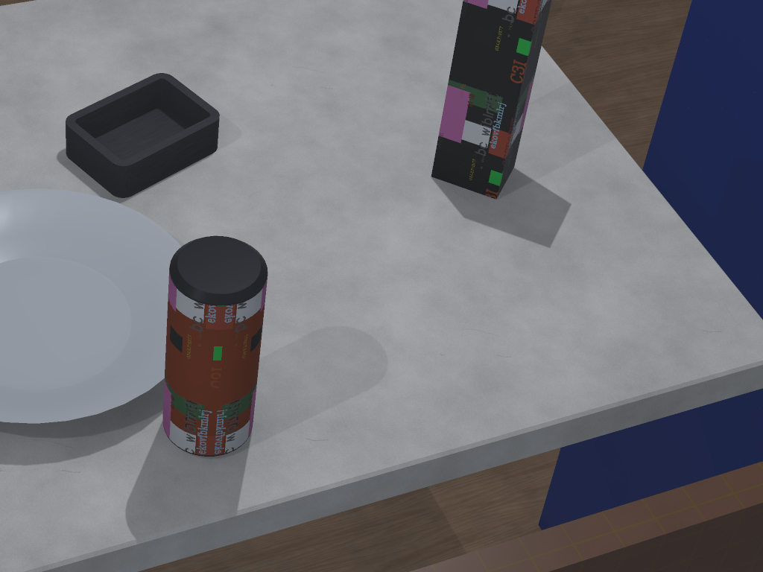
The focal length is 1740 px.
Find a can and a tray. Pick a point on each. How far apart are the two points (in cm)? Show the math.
Can: at (213, 344), depth ≈ 94.1 cm
Tray: at (141, 135), depth ≈ 120.5 cm
Gap in the image plane ≈ 15.6 cm
Depth gap = 120.5 − 94.1 = 26.4 cm
Distance = √(gap in the image plane² + depth gap²) = √(15.6² + 26.4²) = 30.7 cm
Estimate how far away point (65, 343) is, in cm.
105.7
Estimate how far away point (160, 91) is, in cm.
122.0
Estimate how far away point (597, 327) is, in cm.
112.7
